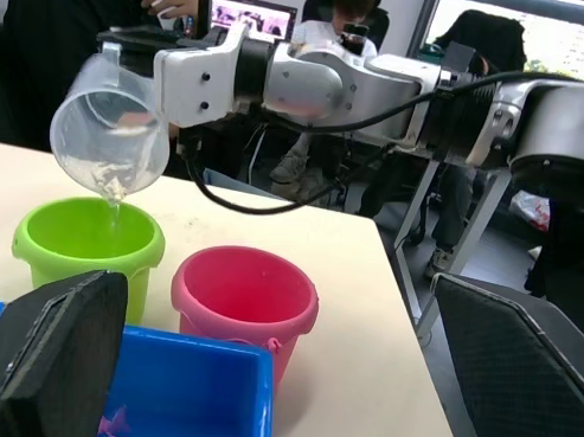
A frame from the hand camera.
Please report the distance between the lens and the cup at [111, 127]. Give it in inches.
around 13.6 in
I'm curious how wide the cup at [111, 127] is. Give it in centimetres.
around 8.0 cm
